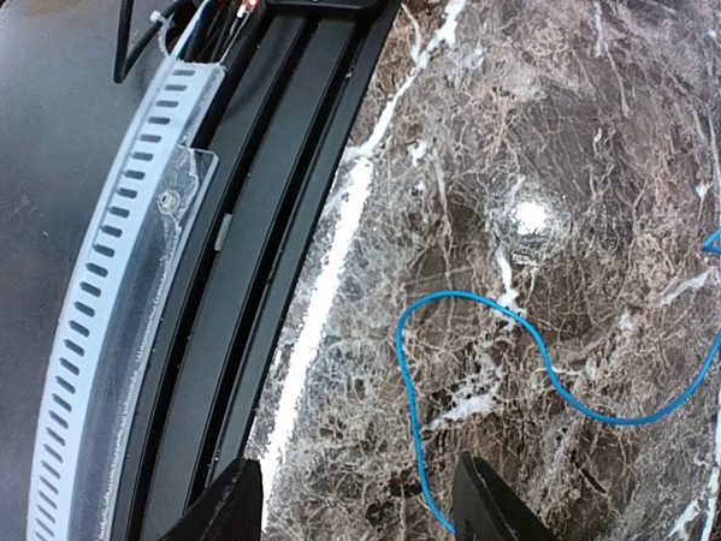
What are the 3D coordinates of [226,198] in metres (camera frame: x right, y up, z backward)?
(-0.063, 0.034, -0.185)

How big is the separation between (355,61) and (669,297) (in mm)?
187

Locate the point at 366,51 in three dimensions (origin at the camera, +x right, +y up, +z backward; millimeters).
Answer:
(3, 112, -190)

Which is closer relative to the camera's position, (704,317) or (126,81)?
(704,317)

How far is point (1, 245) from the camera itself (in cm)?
20.4

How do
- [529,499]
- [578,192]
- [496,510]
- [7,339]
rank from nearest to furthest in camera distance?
[496,510]
[529,499]
[578,192]
[7,339]

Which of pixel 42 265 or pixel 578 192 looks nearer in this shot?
pixel 578 192

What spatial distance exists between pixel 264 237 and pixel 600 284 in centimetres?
14.4

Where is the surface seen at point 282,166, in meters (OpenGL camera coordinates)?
(-0.036, 0.047, -0.182)

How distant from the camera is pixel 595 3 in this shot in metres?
0.177

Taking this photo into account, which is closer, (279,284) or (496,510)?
(496,510)

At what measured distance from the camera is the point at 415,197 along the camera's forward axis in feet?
0.557

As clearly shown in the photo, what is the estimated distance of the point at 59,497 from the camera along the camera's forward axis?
0.540 feet

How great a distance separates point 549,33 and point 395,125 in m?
0.103

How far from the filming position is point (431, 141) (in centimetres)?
17.4

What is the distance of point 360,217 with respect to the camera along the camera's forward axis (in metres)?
0.172

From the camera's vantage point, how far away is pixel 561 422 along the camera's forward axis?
143mm

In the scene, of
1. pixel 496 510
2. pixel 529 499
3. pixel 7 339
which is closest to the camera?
pixel 496 510

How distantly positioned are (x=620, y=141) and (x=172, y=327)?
0.740 feet

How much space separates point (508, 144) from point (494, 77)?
38mm

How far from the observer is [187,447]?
16.3 cm

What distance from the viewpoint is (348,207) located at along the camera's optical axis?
0.174 metres

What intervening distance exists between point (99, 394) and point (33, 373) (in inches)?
2.33
